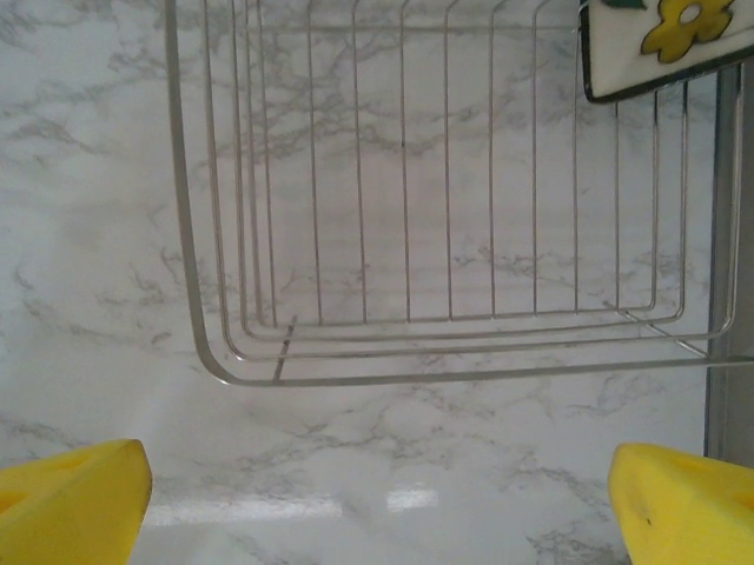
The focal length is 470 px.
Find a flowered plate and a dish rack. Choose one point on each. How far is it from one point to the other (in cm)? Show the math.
Flowered plate: at (642, 46), depth ≈ 27.9 cm
Dish rack: at (412, 206), depth ≈ 33.8 cm
Gap across the image ≈ 16.1 cm
Depth gap = 33.8 − 27.9 = 5.9 cm
Distance = √(gap across the image² + depth gap²) = √(16.1² + 5.9²) = 17.1 cm
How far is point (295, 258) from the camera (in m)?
0.335
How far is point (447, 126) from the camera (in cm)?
33.3
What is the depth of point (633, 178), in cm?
34.8
